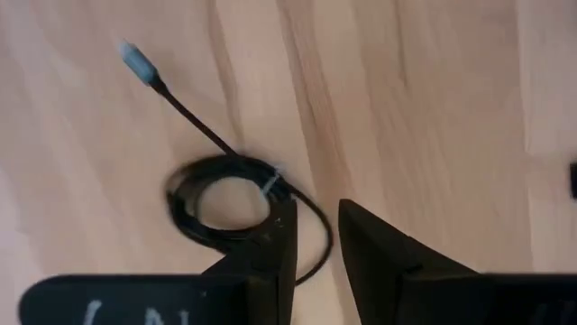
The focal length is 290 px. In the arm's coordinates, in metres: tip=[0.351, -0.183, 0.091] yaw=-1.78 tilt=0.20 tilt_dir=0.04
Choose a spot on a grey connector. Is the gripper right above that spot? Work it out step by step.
Grey connector: at (139, 63)
Where the gripper would land: (312, 169)
Offset right in the image ≈ -0.108 m
Offset up in the image ≈ 0.071 m
Image right, in the arm's axes = (cos(yaw), sin(yaw)) = (cos(-1.78), sin(-1.78)) = (-0.208, -0.978)
Image up, in the arm's axes = (-sin(yaw), cos(yaw)) = (0.978, -0.208)
Move = offset right × image right + offset up × image up = -0.108 × (-0.208, -0.978) + 0.071 × (0.978, -0.208) = (0.092, 0.091) m
Target = tip + move = (0.351, -0.183) + (0.092, 0.091) = (0.443, -0.092) m
Length of the move = √(0.092² + 0.091²) = 0.129 m
Lined up (within 0.02 m)? 0.129 ≥ 0.02, so no
